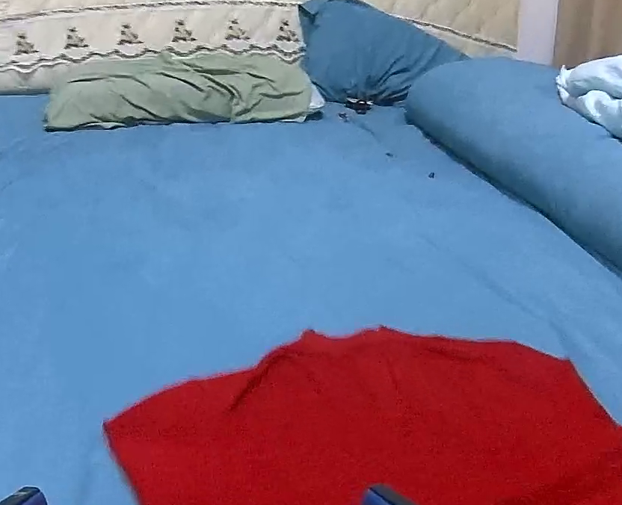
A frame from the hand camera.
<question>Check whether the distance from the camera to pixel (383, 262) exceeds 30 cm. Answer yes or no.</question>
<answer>yes</answer>
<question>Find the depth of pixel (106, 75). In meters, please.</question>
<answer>about 1.219 m</answer>
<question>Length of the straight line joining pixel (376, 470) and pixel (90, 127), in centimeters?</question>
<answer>about 102.7 cm</answer>
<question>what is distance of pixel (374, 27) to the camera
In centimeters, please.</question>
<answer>about 151.5 cm</answer>
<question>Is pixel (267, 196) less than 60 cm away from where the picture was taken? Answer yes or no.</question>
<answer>no</answer>
